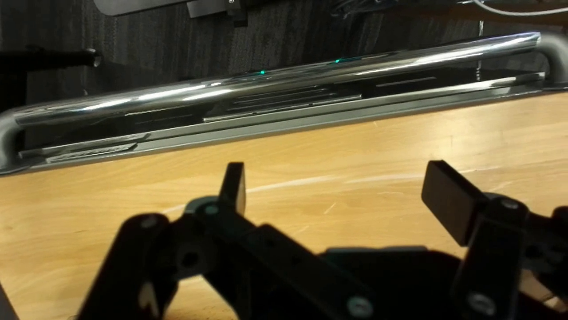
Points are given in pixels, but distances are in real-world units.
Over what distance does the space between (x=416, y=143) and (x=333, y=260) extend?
31.1 centimetres

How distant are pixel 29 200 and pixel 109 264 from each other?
1.279 ft

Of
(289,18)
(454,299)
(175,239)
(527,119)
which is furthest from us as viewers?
(289,18)

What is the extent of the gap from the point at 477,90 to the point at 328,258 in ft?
1.178

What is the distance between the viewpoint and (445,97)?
0.364 metres

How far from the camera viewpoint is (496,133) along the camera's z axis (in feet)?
1.177

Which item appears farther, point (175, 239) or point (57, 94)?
point (57, 94)

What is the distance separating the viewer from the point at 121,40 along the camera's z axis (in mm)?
1094

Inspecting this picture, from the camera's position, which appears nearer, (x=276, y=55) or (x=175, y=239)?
(x=175, y=239)

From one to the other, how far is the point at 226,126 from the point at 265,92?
0.060m

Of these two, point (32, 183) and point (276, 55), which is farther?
point (276, 55)

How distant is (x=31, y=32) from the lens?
3.592 ft

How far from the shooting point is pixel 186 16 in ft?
3.505

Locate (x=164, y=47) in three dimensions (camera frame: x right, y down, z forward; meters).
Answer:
(-0.405, -0.380, 1.094)

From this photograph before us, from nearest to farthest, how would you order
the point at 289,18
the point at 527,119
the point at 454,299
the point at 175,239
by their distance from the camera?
the point at 454,299 < the point at 175,239 < the point at 527,119 < the point at 289,18

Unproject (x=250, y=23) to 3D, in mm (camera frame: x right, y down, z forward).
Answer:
(-114, -448, 1064)

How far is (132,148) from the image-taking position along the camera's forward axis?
373 mm

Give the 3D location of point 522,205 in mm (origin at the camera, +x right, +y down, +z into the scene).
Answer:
(85, 16, 117)

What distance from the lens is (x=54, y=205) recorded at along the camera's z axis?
383 millimetres

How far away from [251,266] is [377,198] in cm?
31.2

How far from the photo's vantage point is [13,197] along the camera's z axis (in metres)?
0.381

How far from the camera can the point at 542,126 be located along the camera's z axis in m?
0.356

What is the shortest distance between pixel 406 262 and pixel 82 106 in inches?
16.34
